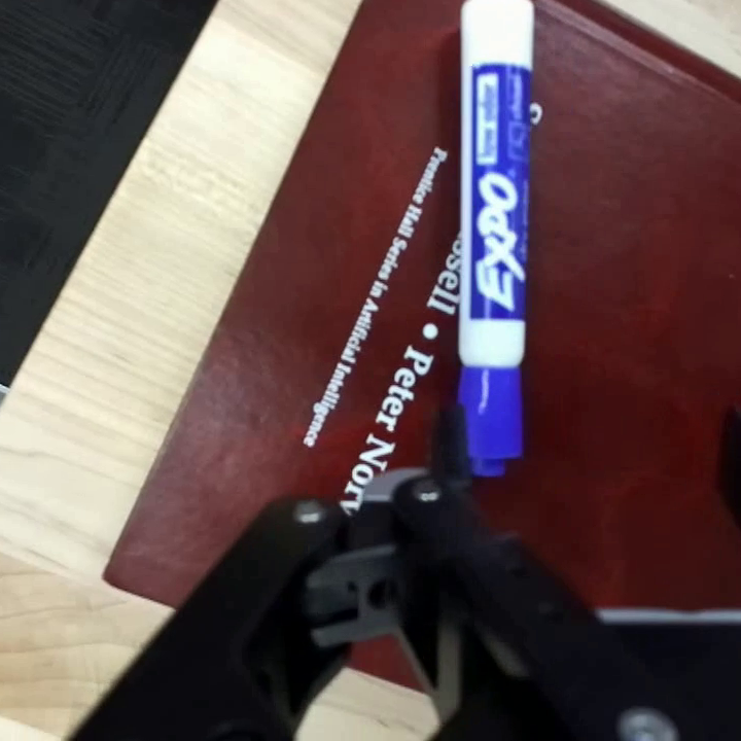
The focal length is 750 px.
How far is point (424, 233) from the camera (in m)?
0.202
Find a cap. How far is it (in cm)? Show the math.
Pixel: (490, 384)
Opposite edges: (488, 368), (492, 476)
Apparent size = √((492 − 488)² + (476 − 368)²) = 108 px
True size ≈ 3.0 cm
Depth = focal length × true size / apparent size = 750 × 3.0 / 108 = 20.8 cm
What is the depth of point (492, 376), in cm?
19.5
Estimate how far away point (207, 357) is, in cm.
19.2
